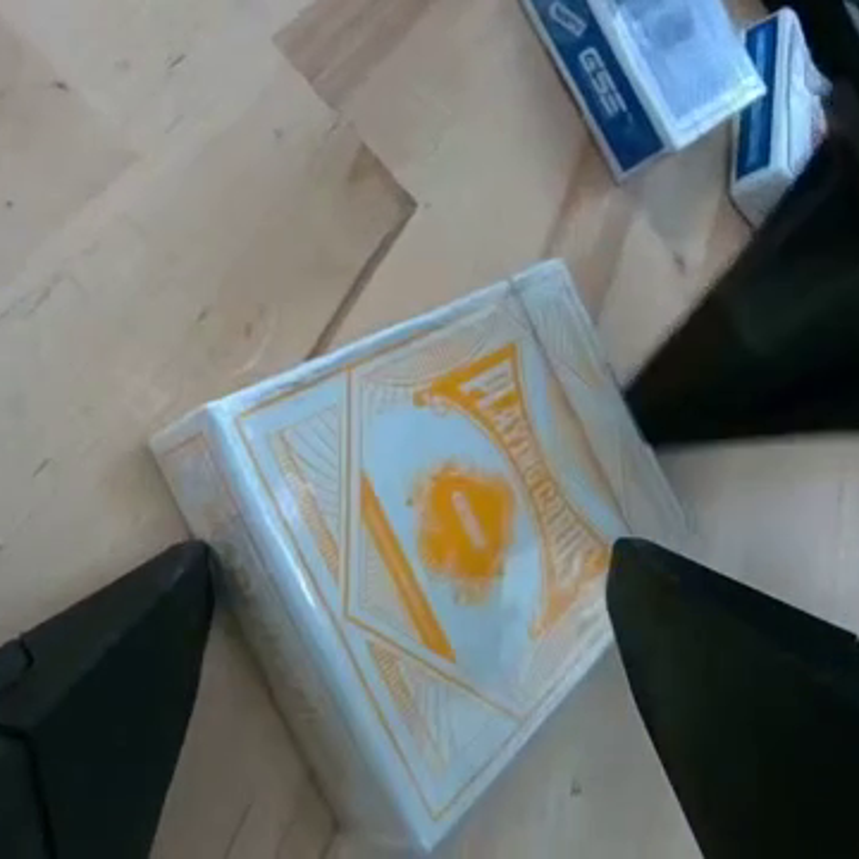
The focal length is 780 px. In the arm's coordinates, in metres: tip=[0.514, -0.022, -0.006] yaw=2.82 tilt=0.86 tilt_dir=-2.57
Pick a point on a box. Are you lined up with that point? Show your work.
Box: pixel (445, 538)
Going straight down, the gripper lands at: (415, 571)
Offset right in the picture ≈ 0.007 m
Offset up in the picture ≈ 0.005 m
Picture right, in the arm's axes = (cos(yaw), sin(yaw)) = (cos(2.82), sin(2.82)) = (-0.949, 0.316)
Picture up, in the arm's axes = (-sin(yaw), cos(yaw)) = (-0.316, -0.949)
Move = offset right * picture right + offset up * picture up = 0.007 * (-0.949, 0.316) + 0.005 * (-0.316, -0.949) = (-0.008, -0.003) m
Target = tip + move = (0.514, -0.022) + (-0.008, -0.003) = (0.506, -0.025) m
Distance to move = sqrt((-0.008)^2 + (-0.003)^2) = 0.009 m
Lined up (within 0.02 m)? 0.009 < 0.02, so yes
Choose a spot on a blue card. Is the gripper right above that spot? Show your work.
Blue card: pixel (659, 70)
Going straight down, the gripper lands at: (415, 571)
Offset right in the picture ≈ 0.088 m
Offset up in the picture ≈ 0.134 m
Picture right, in the arm's axes = (cos(yaw), sin(yaw)) = (cos(2.82), sin(2.82)) = (-0.949, 0.316)
Picture up, in the arm's axes = (-sin(yaw), cos(yaw)) = (-0.316, -0.949)
Move = offset right * picture right + offset up * picture up = 0.088 * (-0.949, 0.316) + 0.134 * (-0.316, -0.949) = (-0.126, -0.099) m
Target = tip + move = (0.514, -0.022) + (-0.126, -0.099) = (0.388, -0.121) m
Distance to move = sqrt((-0.126)^2 + (-0.099)^2) = 0.160 m
Lined up (within 0.02 m)? 0.160 >= 0.02, so no
